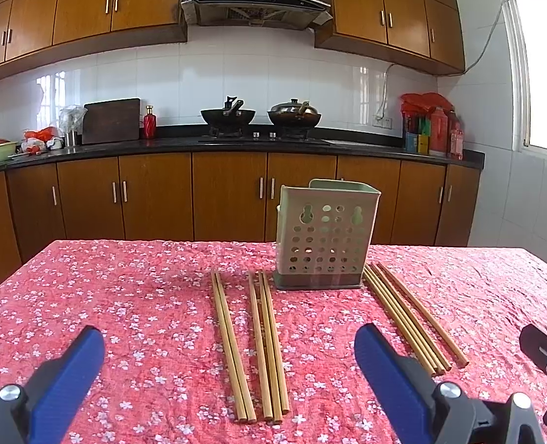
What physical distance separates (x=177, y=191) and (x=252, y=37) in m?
1.246

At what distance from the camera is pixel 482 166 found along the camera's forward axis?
1.762 meters

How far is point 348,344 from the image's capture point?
0.995ft

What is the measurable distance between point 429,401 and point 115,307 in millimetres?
365

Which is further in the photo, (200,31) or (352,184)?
(200,31)

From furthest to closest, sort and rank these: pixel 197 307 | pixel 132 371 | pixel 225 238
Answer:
pixel 225 238, pixel 197 307, pixel 132 371

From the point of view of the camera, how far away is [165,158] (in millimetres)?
1419

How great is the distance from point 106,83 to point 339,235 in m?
2.071

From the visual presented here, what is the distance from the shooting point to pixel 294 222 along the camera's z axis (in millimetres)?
384

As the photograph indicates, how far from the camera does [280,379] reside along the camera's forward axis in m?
0.245

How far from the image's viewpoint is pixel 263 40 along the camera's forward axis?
184.3 centimetres

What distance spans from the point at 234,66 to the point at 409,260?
71.61 inches

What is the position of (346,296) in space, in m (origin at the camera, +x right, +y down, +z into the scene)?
(0.105, 0.103, 0.405)

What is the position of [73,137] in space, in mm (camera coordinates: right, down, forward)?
(-1350, -618, 1685)

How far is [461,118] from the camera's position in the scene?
76.38 inches

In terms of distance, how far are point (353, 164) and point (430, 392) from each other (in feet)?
5.360

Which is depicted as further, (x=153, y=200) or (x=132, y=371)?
(x=153, y=200)

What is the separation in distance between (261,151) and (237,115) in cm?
27.0

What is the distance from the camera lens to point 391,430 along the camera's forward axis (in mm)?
194

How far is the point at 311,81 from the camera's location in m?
1.985

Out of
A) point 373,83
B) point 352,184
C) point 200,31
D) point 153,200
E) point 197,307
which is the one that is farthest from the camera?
point 373,83

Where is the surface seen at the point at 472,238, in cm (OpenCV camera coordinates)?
(150.5, 8.6, 190.3)
